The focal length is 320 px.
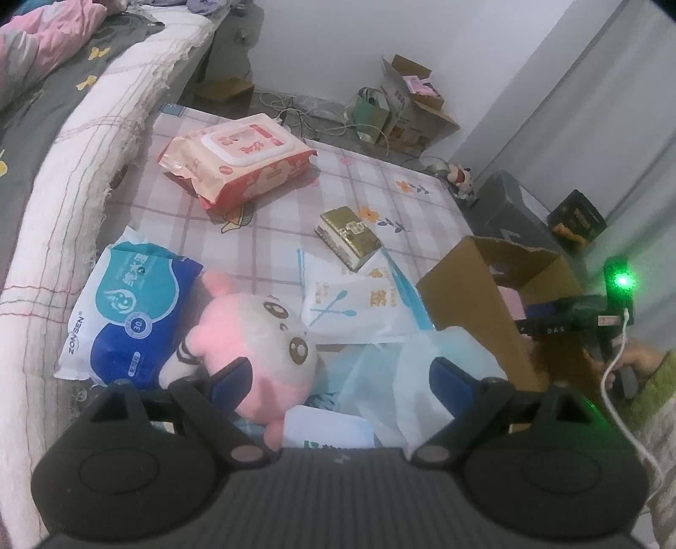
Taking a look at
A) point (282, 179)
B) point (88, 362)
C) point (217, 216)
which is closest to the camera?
point (88, 362)

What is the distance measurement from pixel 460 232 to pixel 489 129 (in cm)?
121.7

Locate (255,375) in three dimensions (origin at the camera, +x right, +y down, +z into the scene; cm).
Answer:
(-5.3, 5.2, 18.3)

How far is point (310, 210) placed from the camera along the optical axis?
1.325 feet

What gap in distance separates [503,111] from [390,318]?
153.7 centimetres

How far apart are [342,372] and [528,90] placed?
1660 mm

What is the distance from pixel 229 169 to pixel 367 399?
27.1 centimetres

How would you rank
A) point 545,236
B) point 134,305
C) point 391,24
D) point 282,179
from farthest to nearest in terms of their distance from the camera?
point 391,24, point 545,236, point 282,179, point 134,305

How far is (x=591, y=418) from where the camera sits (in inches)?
2.52

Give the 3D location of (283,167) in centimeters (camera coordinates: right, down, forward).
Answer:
(-7.4, -15.3, 37.0)

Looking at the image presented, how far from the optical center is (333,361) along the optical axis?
286 mm

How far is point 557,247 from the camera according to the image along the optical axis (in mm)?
996

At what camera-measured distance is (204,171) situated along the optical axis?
0.303 meters

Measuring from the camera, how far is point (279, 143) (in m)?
0.372

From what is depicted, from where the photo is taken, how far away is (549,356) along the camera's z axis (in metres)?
0.436

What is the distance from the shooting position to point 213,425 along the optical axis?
0.069 meters

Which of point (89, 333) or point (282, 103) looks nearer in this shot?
point (89, 333)

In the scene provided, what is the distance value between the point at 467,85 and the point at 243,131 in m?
1.550

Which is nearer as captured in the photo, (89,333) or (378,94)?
(89,333)

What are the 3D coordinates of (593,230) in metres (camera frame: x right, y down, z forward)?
(0.970, -0.227, 0.911)

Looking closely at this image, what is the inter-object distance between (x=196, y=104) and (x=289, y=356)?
124.7 cm

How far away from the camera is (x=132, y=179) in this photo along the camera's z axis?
11.68 inches

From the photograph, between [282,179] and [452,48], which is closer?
[282,179]
